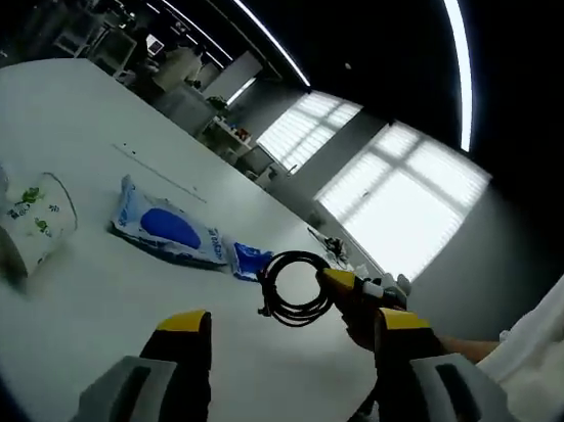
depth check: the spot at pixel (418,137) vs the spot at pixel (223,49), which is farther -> The spot at pixel (223,49).
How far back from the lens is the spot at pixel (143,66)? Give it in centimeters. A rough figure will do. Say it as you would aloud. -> One hundred ninety-five centimetres.
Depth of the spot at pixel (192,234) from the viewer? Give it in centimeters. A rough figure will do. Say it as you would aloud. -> Thirty-five centimetres.
